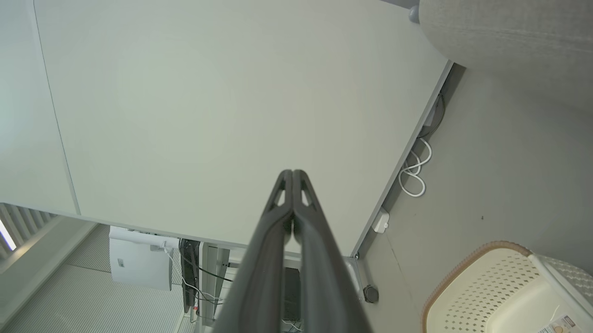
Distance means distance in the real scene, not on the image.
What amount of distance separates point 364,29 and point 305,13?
164mm

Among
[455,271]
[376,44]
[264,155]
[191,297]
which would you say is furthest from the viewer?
[191,297]

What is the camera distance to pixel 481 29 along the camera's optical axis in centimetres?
22.9

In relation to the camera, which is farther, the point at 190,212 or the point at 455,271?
the point at 190,212

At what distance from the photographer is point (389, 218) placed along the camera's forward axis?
923 mm

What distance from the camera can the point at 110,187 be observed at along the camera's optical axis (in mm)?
828

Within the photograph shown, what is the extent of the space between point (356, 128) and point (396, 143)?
0.151m

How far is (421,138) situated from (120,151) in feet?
3.421

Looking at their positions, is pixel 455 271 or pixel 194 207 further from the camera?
pixel 194 207

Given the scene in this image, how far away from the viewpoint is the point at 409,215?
79.9 cm

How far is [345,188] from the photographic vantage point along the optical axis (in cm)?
84.6

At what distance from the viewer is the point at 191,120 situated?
0.707 metres

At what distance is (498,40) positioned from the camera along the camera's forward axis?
0.706 ft

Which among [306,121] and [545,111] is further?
[306,121]

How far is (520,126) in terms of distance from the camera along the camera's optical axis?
475 mm

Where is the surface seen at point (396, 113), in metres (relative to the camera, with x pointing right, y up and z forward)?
(0.319, 0.163, 0.706)

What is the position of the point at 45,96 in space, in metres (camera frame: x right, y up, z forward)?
(-0.777, 0.214, 0.664)

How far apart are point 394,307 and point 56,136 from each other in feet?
4.284

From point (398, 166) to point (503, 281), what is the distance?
45.1 centimetres

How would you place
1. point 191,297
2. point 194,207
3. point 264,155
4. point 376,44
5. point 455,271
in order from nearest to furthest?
point 455,271
point 376,44
point 264,155
point 194,207
point 191,297

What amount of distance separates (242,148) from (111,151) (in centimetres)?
44.7

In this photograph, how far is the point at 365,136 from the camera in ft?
2.435

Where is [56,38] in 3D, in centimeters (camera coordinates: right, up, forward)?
(-65.2, 35.0, 57.7)
